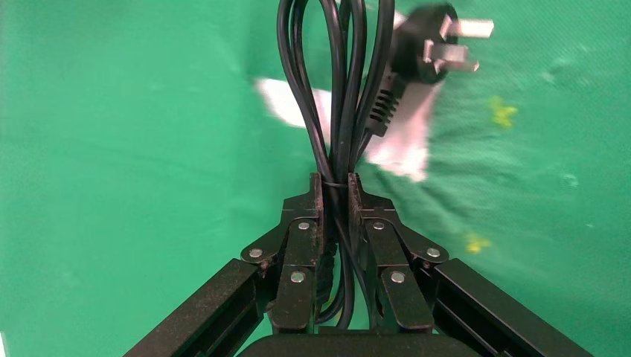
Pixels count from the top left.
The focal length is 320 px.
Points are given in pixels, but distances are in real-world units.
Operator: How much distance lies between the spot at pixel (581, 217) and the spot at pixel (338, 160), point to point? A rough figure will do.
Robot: 0.13 meters
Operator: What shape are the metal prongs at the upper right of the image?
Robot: The metal prongs are flat and blade-like.
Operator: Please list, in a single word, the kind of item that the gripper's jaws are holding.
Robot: Cable
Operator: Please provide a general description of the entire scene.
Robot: A black robotic gripper extends from the bottom of the image and holds a bundled black electrical cable. The scene is set against a green surface bearing a pale patch and small yellow marks.
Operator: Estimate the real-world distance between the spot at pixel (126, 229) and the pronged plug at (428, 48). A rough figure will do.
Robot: 0.26 meters
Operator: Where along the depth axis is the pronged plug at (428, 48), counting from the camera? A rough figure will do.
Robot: 0.16 meters
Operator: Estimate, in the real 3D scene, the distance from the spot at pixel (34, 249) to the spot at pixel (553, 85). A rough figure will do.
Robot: 0.43 meters
